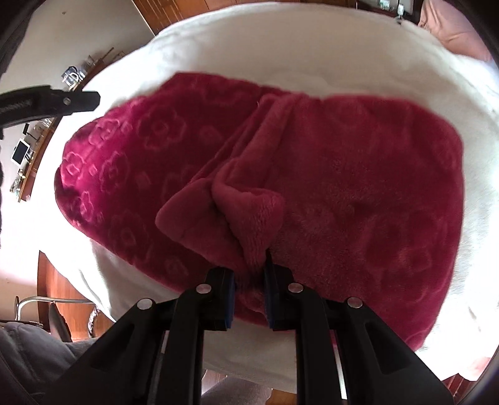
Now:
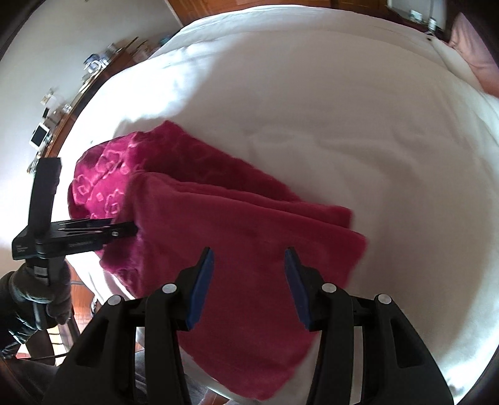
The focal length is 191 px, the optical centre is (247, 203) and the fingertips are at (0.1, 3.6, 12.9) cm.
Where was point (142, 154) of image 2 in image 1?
[149, 105]
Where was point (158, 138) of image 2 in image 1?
[169, 88]
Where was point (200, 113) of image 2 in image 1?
[212, 69]
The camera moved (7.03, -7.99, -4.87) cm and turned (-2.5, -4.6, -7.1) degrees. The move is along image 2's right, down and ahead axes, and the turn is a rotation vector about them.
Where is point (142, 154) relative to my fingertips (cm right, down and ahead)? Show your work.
Match in image 1: (149, 105)
Lens distortion: too large to triangulate
Depth ≈ 25.9 cm
Right of the camera ≈ -16.4 cm
Down from the camera ≈ -7.5 cm
From the fingertips = (right, down, depth) − fingertips = (-16.4, -7.5, 25.9) − (0.1, 3.6, 12.9) = (-16.5, -11.1, 13.0) cm
Is that point where the fingertips would close? no
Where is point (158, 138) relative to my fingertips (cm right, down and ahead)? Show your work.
Match in image 1: (169, 88)
Lens distortion: too large to triangulate
Depth ≈ 26.6 cm
Right of the camera ≈ -14.2 cm
Down from the camera ≈ -10.3 cm
From the fingertips = (right, down, depth) − fingertips = (-14.2, -10.3, 26.6) − (0.1, 3.6, 12.9) = (-14.3, -13.9, 13.7) cm
Is that point where the fingertips would close? no
